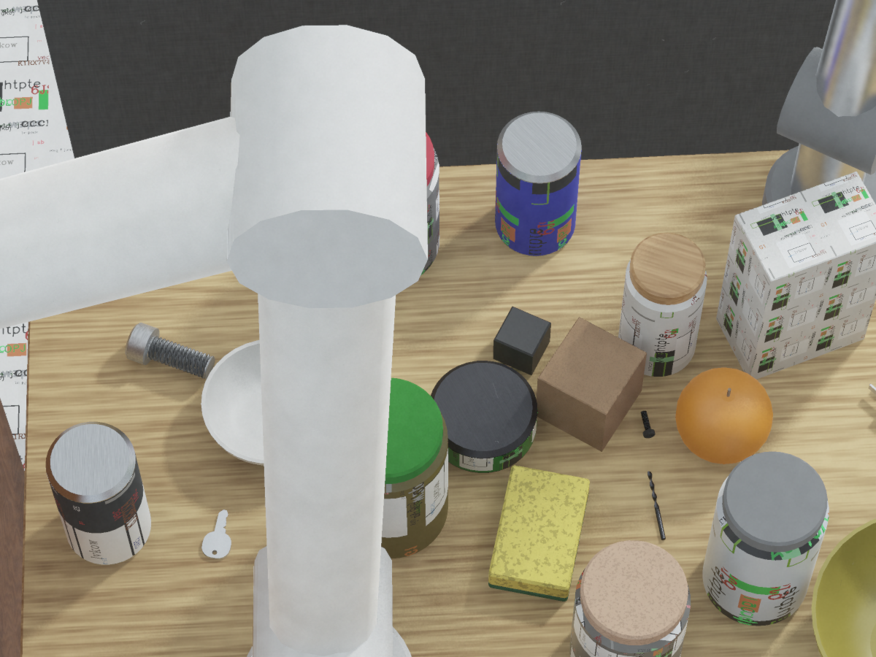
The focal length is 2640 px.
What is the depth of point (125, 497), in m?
1.938
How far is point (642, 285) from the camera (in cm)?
198.7
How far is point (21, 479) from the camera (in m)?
2.659
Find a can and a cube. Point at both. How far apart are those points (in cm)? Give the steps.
Can: at (486, 415), depth ≈ 204.4 cm
Cube: at (521, 340), depth ≈ 207.6 cm
Gap across the image ≈ 6.5 cm
Depth gap = 207.6 - 204.4 = 3.2 cm
Distance = √(gap across the image² + depth gap²) = √(6.5² + 3.2²) = 7.2 cm
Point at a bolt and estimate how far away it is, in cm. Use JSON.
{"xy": [647, 425], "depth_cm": 207.0}
